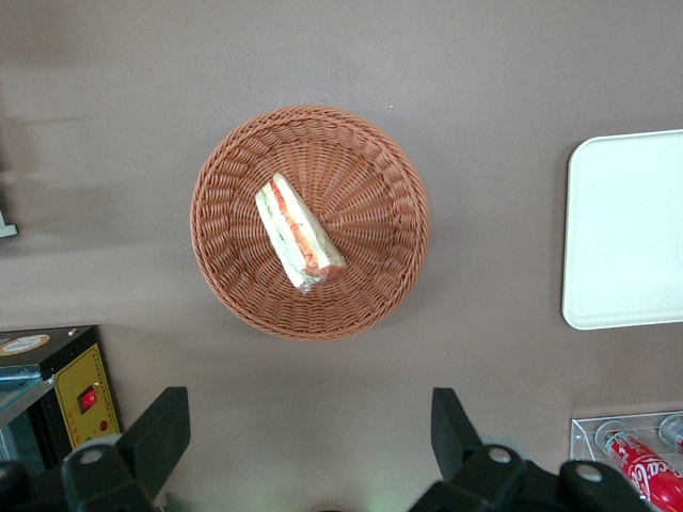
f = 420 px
(1) how far in front of the tool tip is the basket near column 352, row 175, along the approach
Solution: Approx. 0.388 m
(2) Would the gripper have to move left or right to meet the basket?
Solution: Right
(3) wrist camera: gripper needs up or down to point at the basket?
Solution: Up
